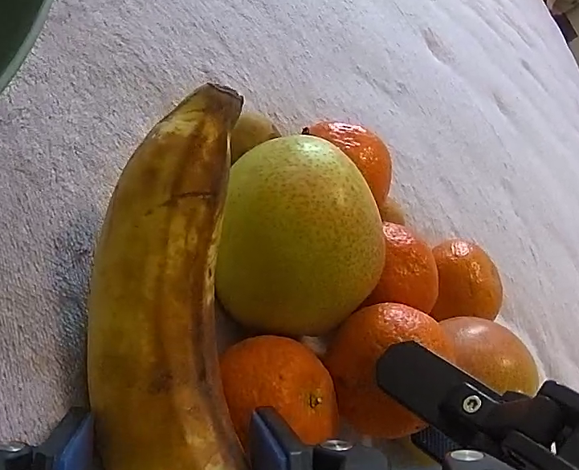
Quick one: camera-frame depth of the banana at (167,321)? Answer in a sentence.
Looking through the camera, the banana at (167,321) is about 15.2cm away.
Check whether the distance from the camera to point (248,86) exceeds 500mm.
no
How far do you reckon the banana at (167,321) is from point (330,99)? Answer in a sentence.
A straight line from the banana at (167,321) to point (330,99) would be 19.6cm long.
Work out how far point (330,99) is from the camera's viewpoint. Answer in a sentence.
From the viewpoint of this photo, point (330,99) is 31.5cm away.
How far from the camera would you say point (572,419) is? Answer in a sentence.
Point (572,419) is at a depth of 11.1cm.
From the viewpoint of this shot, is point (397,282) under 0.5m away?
yes
